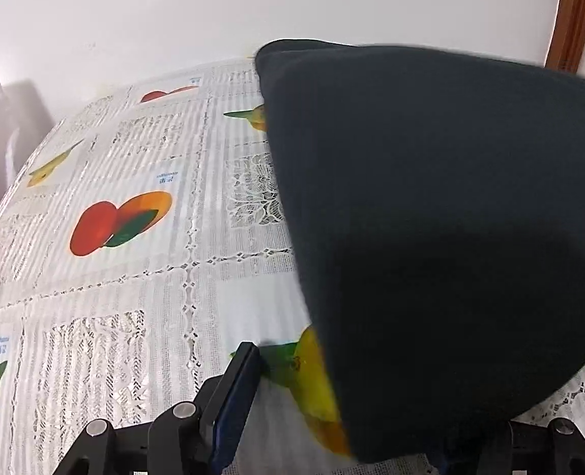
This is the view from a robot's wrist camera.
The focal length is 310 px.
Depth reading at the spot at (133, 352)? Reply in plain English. The depth is 0.128 m.
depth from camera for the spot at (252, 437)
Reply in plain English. It's roughly 0.100 m from the lens.
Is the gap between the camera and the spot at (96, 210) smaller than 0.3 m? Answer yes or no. yes
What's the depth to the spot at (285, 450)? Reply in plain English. That's 0.096 m.
